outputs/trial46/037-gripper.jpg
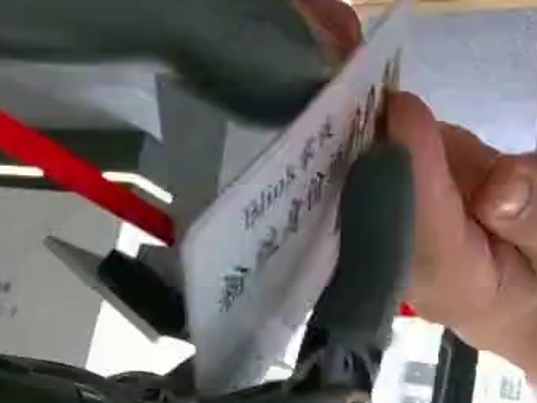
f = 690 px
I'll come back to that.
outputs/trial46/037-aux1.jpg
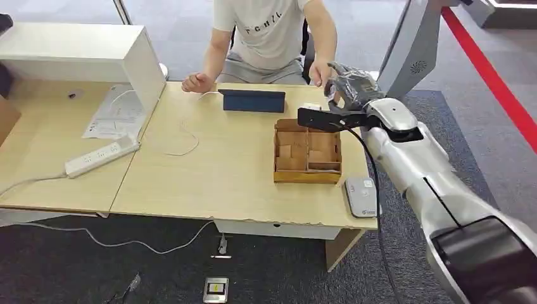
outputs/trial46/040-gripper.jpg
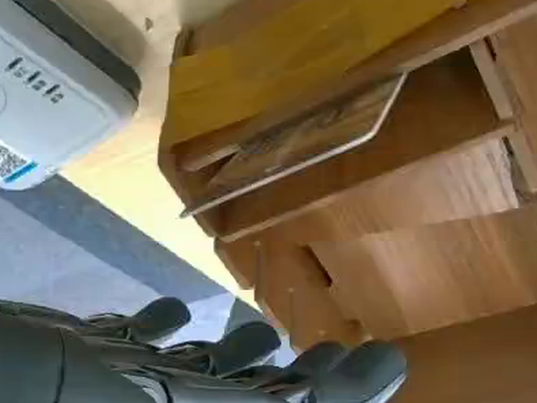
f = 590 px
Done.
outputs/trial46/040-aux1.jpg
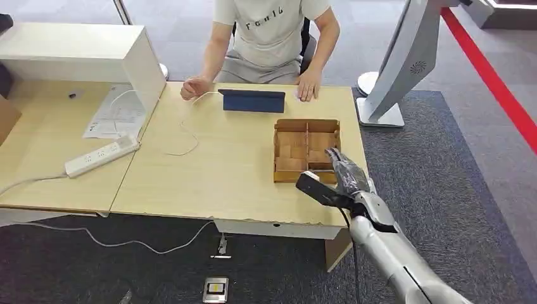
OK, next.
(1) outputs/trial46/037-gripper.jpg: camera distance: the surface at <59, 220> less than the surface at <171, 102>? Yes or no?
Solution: No
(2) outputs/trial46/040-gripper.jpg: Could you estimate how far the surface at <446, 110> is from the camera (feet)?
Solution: 0.6
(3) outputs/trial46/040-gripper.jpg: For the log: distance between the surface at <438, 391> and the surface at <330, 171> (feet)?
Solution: 0.4
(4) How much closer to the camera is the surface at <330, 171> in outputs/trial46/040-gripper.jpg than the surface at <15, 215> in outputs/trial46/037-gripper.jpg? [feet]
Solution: 9.9
